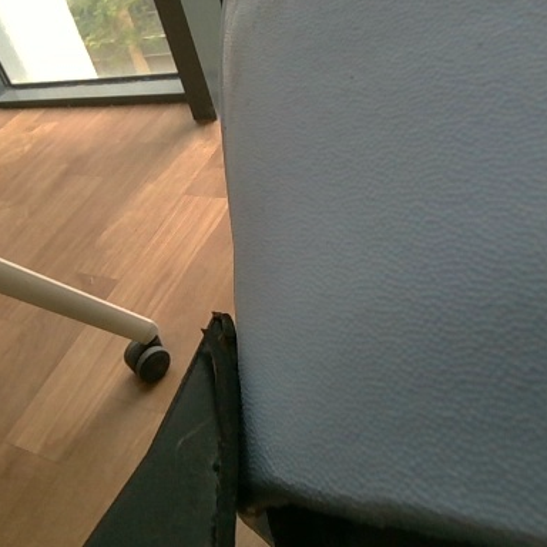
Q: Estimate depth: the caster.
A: 73.2 centimeters.
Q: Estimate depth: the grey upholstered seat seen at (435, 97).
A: 6.2 centimeters.
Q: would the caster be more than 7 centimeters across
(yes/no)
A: No.
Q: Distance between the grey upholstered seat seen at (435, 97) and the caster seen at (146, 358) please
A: 70.4 centimeters.
